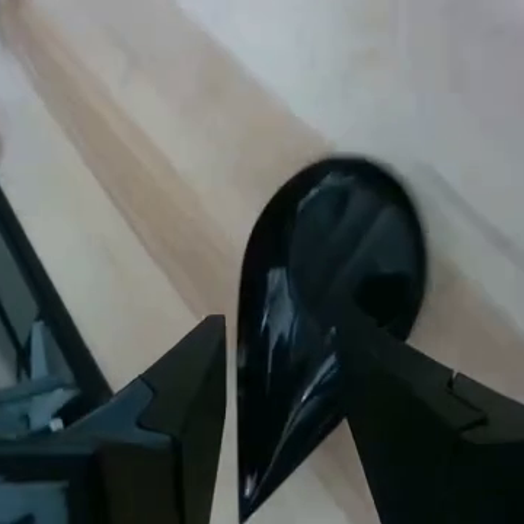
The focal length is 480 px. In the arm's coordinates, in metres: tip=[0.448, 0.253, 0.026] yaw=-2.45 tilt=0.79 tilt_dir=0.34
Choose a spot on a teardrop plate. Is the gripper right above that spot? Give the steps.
Teardrop plate: at (328, 313)
Where the gripper would land: (328, 326)
Offset right in the picture ~ -0.001 m
Offset up in the picture ~ 0.002 m
Picture right, in the arm's axes = (cos(yaw), sin(yaw)) = (cos(-2.45), sin(-2.45)) = (-0.770, -0.638)
Picture up, in the arm's axes = (-sin(yaw), cos(yaw)) = (0.638, -0.770)
Move = offset right * picture right + offset up * picture up = -0.001 * (-0.770, -0.638) + 0.002 * (0.638, -0.770) = (0.002, -0.001) m
New position = tip + move = (0.448, 0.253) + (0.002, -0.001) = (0.450, 0.252) m
Distance to move = sqrt(0.002**2 + (-0.001)**2) = 0.002 m
Lined up (within 0.02 m)? 0.002 < 0.02, so yes
